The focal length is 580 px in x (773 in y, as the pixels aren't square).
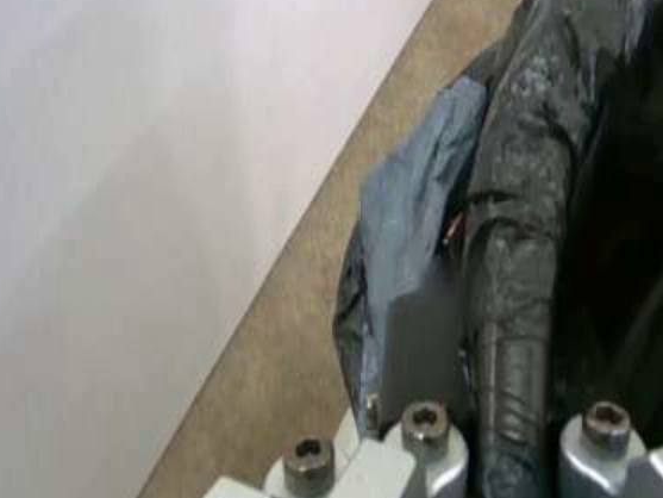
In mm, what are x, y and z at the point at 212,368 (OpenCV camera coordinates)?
(-100, 77, 517)

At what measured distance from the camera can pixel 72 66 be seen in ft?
0.90

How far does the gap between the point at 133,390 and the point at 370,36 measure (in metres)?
0.37

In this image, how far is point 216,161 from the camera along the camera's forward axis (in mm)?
416

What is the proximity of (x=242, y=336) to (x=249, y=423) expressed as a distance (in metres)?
0.07

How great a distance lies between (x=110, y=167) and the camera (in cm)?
32.0

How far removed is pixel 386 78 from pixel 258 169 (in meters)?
0.30

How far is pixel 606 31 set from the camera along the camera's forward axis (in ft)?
0.39

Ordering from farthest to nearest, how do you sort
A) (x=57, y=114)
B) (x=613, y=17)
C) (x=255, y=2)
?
(x=255, y=2), (x=57, y=114), (x=613, y=17)

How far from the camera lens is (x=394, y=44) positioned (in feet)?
2.35

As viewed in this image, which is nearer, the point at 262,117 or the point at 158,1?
the point at 158,1

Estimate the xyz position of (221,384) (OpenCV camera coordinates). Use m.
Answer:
(-0.090, 0.086, 0.509)

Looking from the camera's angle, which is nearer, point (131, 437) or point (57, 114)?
point (57, 114)

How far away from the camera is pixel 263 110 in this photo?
0.46 metres

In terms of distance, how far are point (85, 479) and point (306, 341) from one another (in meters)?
0.20

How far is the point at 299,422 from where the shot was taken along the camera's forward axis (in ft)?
1.63

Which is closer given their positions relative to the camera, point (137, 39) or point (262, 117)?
point (137, 39)

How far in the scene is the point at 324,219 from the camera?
1.994 feet

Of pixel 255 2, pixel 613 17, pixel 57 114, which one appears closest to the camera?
pixel 613 17

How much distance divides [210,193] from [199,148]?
3.9 cm

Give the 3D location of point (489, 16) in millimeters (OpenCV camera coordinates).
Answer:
(219, -242, 792)

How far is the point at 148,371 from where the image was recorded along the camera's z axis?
42.0 cm

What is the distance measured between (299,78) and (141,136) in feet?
0.63
